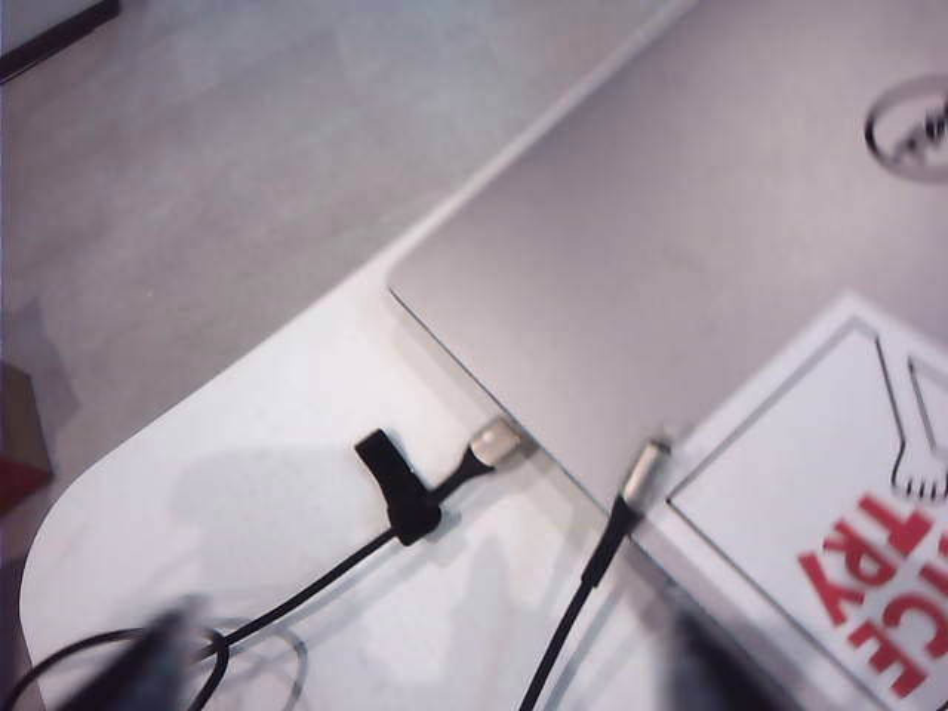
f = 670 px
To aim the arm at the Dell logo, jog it 144 mm to the right and 39 mm up.
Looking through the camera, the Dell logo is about 219 mm away.
